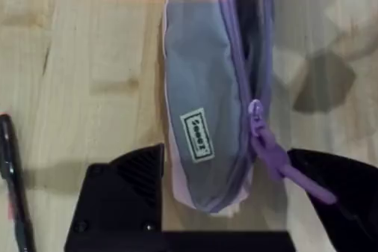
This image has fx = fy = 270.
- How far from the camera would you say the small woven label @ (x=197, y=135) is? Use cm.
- 21.0 centimeters.
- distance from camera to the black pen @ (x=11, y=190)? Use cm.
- 22.6 centimeters, roughly.
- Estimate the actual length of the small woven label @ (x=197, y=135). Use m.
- I'd guess 0.039 meters.
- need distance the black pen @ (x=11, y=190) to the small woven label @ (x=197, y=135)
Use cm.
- Estimated: 16.0 centimeters.
